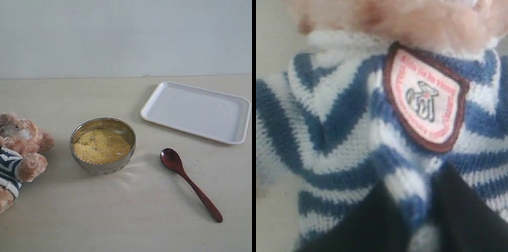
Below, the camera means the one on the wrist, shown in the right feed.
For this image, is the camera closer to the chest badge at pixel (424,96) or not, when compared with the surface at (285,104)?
yes

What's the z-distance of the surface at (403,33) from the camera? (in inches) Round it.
5 in

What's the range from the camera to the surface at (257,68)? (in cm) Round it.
21 cm

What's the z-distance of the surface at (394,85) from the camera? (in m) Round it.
0.11 m

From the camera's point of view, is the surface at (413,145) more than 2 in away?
yes

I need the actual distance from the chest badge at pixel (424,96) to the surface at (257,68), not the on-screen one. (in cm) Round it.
12 cm

